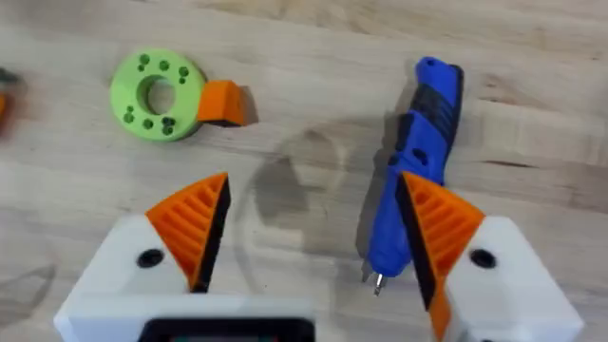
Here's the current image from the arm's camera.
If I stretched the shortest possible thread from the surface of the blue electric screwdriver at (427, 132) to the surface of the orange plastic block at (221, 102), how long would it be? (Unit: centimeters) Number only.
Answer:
14
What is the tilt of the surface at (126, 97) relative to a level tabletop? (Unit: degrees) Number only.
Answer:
4
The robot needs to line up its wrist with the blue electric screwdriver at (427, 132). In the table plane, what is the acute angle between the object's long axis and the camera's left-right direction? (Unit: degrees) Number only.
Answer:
76
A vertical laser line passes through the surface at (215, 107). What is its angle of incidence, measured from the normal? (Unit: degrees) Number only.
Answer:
30
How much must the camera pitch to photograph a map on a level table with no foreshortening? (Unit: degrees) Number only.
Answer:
4
